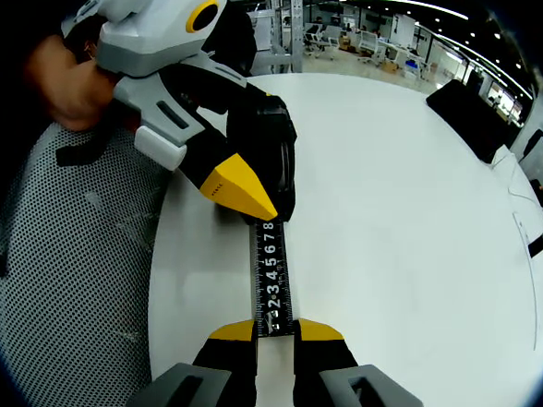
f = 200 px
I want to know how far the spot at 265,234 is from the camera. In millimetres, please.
about 144 millimetres
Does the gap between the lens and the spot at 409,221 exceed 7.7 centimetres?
yes
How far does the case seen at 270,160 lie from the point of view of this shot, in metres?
about 0.120 metres
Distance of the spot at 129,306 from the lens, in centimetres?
about 12.5 centimetres
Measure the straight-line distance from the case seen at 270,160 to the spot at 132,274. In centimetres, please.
about 16.6 centimetres
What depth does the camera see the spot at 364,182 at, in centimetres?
about 18.5 centimetres
